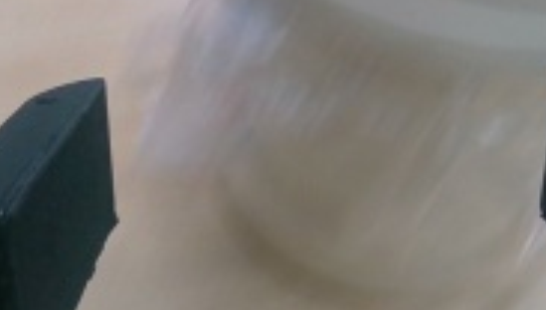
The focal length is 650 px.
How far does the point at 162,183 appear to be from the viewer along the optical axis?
0.924 feet

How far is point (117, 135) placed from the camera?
298 millimetres

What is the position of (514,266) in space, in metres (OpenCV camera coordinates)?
(0.101, 0.046, 0.278)

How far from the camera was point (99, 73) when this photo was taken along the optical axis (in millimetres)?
323

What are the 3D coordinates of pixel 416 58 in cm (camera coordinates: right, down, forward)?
(3.7, -2.5, 16.5)

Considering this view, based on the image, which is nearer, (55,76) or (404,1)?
(404,1)

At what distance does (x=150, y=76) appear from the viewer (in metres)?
0.327

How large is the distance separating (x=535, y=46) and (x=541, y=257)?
14.6cm

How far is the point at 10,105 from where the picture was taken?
0.300 meters

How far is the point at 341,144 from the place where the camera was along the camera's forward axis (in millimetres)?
192

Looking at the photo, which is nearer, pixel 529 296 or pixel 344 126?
pixel 344 126

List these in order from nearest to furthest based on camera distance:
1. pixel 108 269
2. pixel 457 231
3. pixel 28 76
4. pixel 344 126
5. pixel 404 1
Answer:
pixel 404 1 → pixel 344 126 → pixel 457 231 → pixel 108 269 → pixel 28 76

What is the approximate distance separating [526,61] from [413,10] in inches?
1.37

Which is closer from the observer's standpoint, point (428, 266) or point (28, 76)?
point (428, 266)

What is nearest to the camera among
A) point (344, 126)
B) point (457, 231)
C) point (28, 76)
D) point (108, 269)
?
point (344, 126)

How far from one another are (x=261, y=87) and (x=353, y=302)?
0.338 feet

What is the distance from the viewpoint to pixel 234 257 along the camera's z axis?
0.858 feet

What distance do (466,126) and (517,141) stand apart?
2.0 cm

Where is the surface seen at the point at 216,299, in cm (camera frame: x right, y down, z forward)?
(-2.1, 5.3, 24.8)

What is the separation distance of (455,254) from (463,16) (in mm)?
92

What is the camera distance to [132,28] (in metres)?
0.351

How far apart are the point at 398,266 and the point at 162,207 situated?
103 millimetres

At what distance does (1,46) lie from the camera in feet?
1.070
